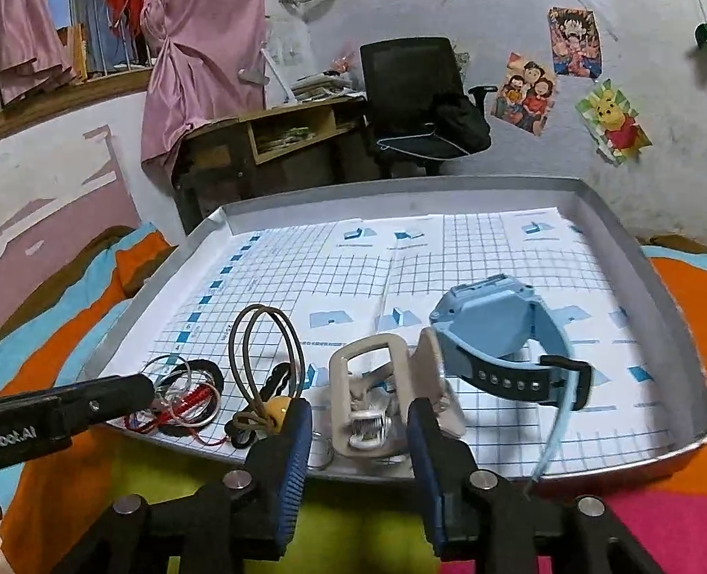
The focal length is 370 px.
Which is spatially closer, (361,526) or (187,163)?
(361,526)

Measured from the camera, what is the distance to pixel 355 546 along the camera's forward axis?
127mm

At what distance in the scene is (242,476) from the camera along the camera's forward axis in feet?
0.237

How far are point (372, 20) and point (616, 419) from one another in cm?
205.1

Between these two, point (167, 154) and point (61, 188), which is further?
point (167, 154)

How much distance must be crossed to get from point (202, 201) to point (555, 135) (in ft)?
5.245

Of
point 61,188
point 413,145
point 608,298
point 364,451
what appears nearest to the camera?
point 364,451

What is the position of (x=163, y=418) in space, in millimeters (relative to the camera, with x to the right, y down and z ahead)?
(-106, 71, 176)

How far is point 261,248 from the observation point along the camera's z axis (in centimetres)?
31.7

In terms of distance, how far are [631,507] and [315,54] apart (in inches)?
87.03

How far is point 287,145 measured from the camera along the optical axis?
1127 millimetres

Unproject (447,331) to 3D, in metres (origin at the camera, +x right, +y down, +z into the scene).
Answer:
(0.038, 0.018, 0.146)

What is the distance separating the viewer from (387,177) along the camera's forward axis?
199.1 cm

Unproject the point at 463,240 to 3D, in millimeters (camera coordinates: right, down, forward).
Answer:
(82, -35, 266)

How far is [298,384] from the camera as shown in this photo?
0.603ft

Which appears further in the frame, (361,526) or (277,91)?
(277,91)

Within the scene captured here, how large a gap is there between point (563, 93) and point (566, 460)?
1858 millimetres

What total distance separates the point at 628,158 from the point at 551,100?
1.556 ft

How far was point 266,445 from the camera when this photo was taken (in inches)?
3.47

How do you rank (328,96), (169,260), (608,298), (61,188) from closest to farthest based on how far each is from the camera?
1. (608,298)
2. (169,260)
3. (61,188)
4. (328,96)

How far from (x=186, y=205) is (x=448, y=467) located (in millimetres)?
1240

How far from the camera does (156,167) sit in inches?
41.31

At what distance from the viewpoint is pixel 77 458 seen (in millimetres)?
194
